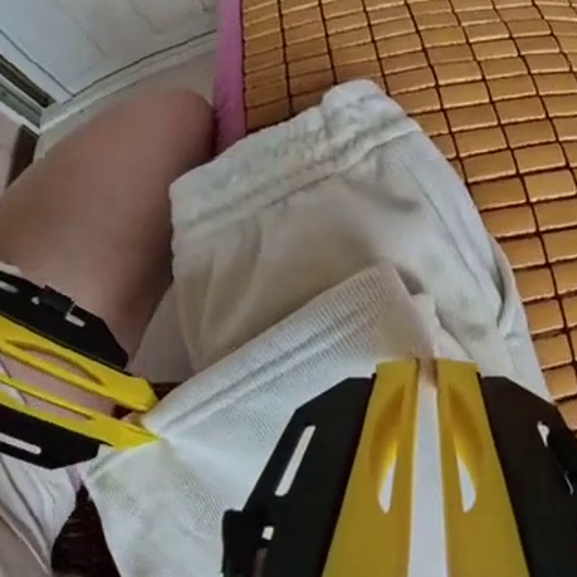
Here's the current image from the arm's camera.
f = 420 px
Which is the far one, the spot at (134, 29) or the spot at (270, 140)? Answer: the spot at (134, 29)
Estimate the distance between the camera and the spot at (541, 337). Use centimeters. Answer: approximately 22.0cm
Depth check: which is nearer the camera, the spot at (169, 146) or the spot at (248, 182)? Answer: the spot at (248, 182)
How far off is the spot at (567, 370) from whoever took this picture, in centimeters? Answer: approximately 21.0cm
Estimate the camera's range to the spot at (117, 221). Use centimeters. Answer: approximately 29.1cm
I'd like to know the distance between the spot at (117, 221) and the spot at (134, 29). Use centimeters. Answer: approximately 95.4cm
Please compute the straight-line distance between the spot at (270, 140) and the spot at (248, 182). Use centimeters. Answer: approximately 2.7cm
